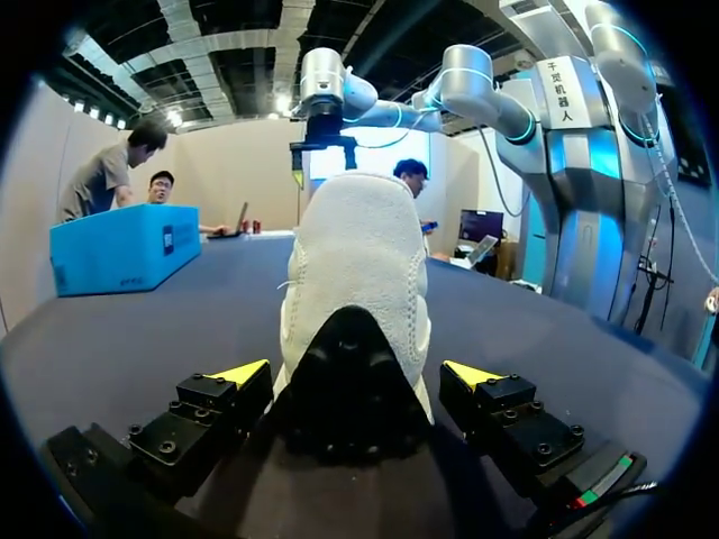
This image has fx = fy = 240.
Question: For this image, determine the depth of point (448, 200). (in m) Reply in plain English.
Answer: Measured from the camera, point (448, 200) is 2.512 m away.

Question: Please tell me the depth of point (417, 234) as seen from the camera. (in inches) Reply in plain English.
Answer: Point (417, 234) appears at a camera distance of 3.2 in.

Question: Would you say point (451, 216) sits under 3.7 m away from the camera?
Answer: yes

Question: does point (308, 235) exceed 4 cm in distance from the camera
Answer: yes

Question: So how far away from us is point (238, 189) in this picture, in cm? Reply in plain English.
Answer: Point (238, 189) appears at a camera distance of 209.1 cm.

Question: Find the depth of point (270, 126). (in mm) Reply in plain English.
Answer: The range from the camera to point (270, 126) is 1954 mm.

